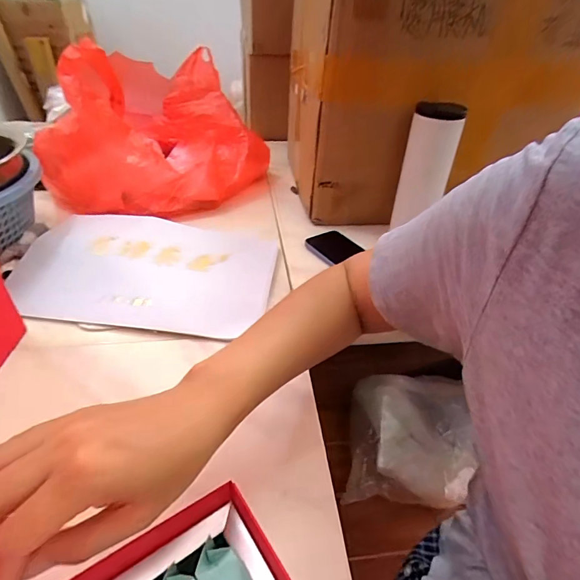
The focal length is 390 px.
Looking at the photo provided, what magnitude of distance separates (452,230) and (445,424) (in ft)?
3.17

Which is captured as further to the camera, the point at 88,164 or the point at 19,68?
the point at 19,68

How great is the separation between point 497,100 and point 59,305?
689 millimetres

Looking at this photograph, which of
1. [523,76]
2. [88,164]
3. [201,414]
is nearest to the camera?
[201,414]

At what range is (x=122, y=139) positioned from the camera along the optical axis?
0.65 m

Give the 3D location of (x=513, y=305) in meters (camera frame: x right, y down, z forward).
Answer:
(0.121, 0.009, 0.210)

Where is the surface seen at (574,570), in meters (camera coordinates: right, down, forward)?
(0.147, 0.145, 0.200)

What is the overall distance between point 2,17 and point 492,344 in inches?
111.30

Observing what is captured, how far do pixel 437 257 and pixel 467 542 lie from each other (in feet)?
1.01

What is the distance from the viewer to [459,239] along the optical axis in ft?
0.79

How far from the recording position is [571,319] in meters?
0.19

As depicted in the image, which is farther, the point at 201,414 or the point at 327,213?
the point at 327,213

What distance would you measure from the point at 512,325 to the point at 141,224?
54.1cm

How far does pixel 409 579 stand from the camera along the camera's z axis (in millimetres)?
407

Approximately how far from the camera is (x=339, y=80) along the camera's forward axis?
56.7cm

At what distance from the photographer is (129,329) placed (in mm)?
476

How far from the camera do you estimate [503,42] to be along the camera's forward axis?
0.54 meters

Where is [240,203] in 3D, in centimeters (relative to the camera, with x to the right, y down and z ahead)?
(-10.1, -17.6, 78.9)

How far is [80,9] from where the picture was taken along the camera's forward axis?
2.15 metres

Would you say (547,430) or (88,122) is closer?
(547,430)

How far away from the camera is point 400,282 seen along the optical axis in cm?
29.5

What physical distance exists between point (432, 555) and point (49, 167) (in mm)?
805

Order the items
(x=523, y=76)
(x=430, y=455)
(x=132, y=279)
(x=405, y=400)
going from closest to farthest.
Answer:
(x=132, y=279)
(x=523, y=76)
(x=430, y=455)
(x=405, y=400)
